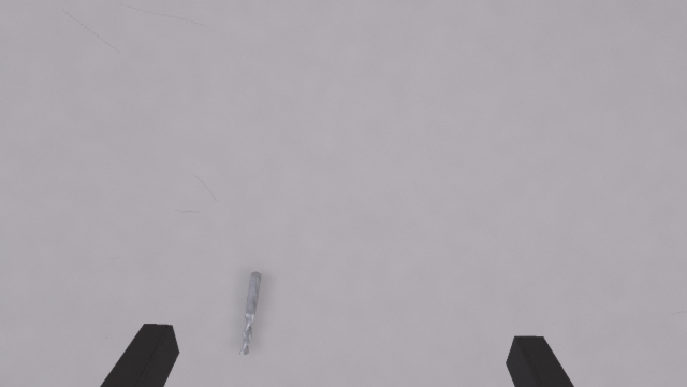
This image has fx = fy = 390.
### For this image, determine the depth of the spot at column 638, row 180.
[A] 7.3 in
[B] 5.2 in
[A]

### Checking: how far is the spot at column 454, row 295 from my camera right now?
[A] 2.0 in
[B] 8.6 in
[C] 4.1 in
[B]

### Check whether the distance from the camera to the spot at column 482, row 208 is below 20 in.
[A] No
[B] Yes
[B]

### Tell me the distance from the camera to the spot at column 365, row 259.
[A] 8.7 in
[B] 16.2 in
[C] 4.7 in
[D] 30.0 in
[A]

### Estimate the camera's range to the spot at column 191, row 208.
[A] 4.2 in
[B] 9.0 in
[B]

